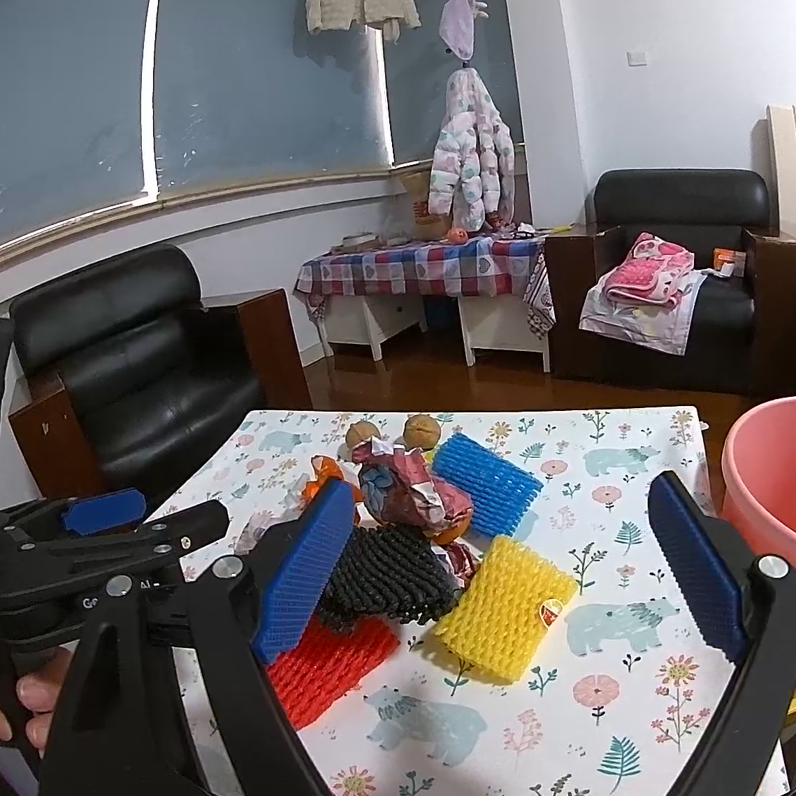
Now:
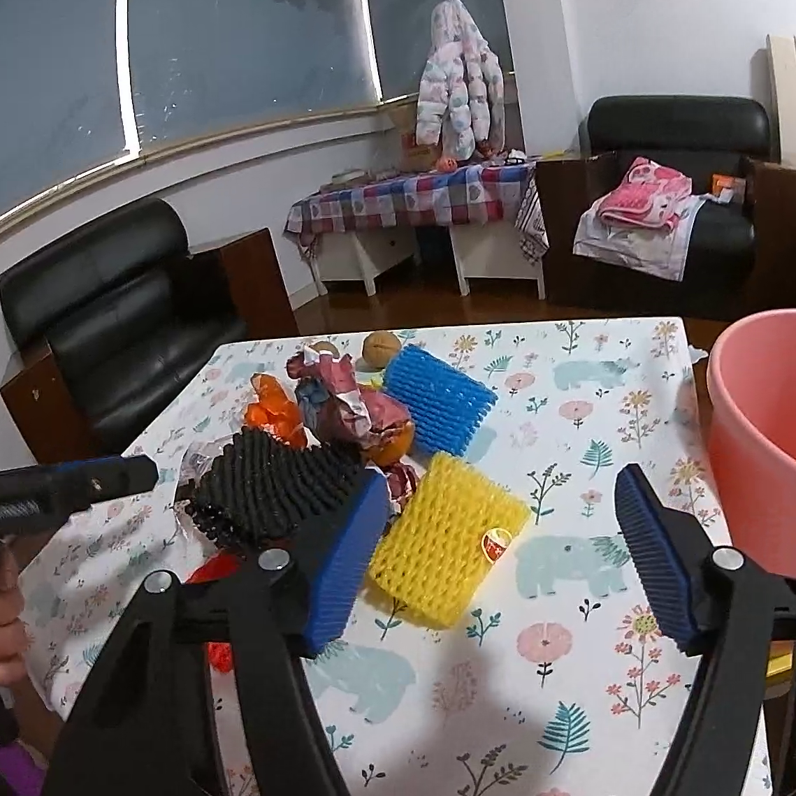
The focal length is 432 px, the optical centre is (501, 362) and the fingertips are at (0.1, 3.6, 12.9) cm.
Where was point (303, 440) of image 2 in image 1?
[357, 517]
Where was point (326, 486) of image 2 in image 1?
[408, 567]
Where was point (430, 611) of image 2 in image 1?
[499, 670]
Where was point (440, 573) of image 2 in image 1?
[506, 638]
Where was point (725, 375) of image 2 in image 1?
[737, 461]
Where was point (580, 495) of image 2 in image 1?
[616, 569]
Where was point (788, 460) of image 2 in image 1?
[792, 534]
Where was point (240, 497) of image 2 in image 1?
[336, 578]
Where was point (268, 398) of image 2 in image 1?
[326, 477]
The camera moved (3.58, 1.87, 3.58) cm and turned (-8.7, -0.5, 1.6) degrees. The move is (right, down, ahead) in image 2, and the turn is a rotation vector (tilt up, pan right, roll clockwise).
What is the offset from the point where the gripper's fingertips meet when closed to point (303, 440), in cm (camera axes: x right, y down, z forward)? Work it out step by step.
Same point in image 1: (357, 517)
Lens distortion: too large to triangulate
Depth by eye ≈ 26.4 cm
Right of the camera ≈ -13.2 cm
Down from the camera ≈ 5.2 cm
From the fingertips = (right, down, depth) - fingertips = (-13.2, 5.2, 26.4) - (0.1, 3.6, 12.9) = (-13.3, 1.6, 13.5) cm
Would the fingertips close on that exact spot? no
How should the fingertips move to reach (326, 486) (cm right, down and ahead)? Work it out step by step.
Same point in image 1: (408, 567)
Lens distortion: too large to triangulate
Depth by eye ≈ 17.9 cm
Right of the camera ≈ -8.0 cm
Down from the camera ≈ 5.6 cm
From the fingertips = (right, down, depth) - fingertips = (-8.0, 5.6, 17.9) - (0.1, 3.6, 12.9) = (-8.1, 2.0, 5.0) cm
Would the fingertips close on that exact spot? no
